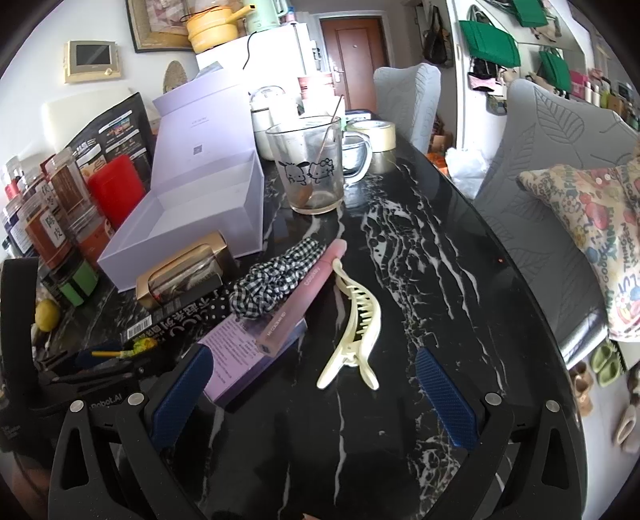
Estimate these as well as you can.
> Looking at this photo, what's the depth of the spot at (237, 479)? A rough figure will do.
The depth of the spot at (237, 479) is 11 cm.
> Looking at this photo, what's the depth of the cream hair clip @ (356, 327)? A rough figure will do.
The depth of the cream hair clip @ (356, 327) is 16 cm.
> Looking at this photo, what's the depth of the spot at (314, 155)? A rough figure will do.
The depth of the spot at (314, 155) is 23 cm.
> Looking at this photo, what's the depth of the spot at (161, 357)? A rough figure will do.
The depth of the spot at (161, 357) is 17 cm.
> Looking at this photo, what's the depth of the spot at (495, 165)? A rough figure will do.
The depth of the spot at (495, 165) is 37 cm.
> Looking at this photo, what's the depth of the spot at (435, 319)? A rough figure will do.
The depth of the spot at (435, 319) is 17 cm.
